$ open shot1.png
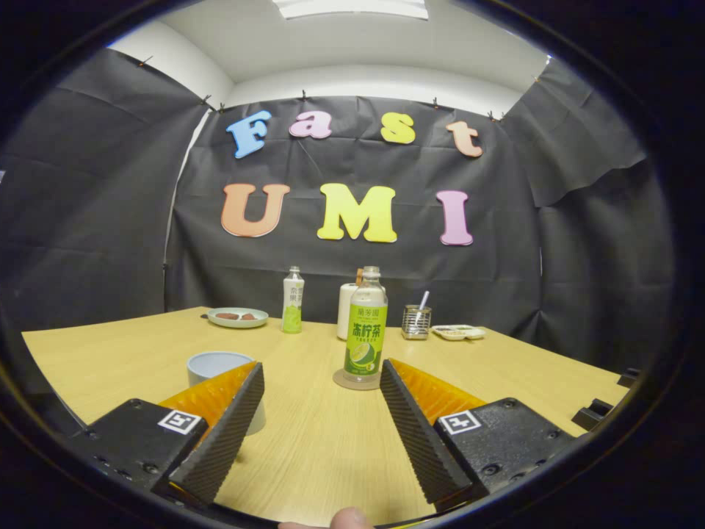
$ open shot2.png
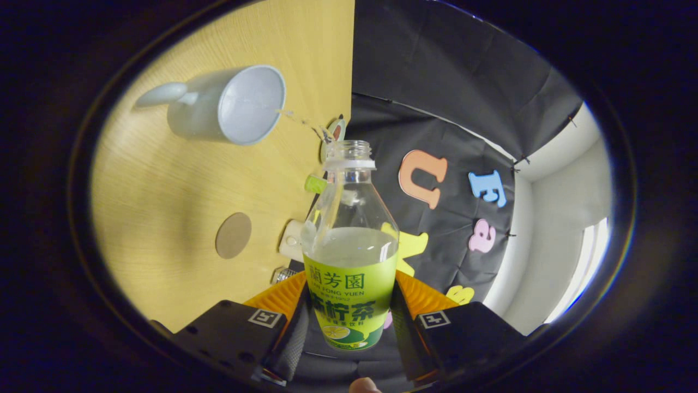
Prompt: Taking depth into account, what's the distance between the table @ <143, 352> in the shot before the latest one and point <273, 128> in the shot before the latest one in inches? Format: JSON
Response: {"result_in": 49.3}

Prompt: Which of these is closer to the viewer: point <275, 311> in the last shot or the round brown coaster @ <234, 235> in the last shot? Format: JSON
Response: {"result": "point <275, 311> in the last shot"}

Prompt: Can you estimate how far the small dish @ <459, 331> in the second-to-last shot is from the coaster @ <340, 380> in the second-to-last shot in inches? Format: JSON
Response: {"result_in": 18.1}

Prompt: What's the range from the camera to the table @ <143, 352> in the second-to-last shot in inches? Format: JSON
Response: {"result_in": 11.7}

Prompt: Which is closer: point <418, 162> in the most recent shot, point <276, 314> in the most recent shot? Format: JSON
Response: {"result": "point <276, 314> in the most recent shot"}

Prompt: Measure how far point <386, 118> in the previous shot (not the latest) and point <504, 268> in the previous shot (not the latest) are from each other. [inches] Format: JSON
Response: {"result_in": 40.5}

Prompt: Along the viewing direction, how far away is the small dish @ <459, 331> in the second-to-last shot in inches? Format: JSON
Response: {"result_in": 25.6}

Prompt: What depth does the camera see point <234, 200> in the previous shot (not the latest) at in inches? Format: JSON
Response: {"result_in": 37.0}

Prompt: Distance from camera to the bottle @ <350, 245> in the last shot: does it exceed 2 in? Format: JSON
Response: {"result": true}

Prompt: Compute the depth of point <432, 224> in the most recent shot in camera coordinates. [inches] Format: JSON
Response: {"result_in": 33.9}

